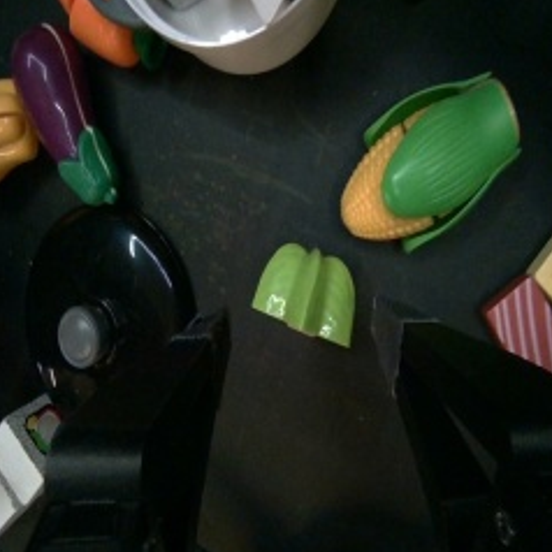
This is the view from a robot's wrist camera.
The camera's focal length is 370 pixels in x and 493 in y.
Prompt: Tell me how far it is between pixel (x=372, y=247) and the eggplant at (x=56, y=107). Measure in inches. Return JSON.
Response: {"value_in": 7.1}

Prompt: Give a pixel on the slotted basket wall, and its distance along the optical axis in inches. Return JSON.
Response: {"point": null, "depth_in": null}

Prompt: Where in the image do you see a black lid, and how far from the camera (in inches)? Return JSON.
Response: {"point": [89, 293], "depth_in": 8.6}

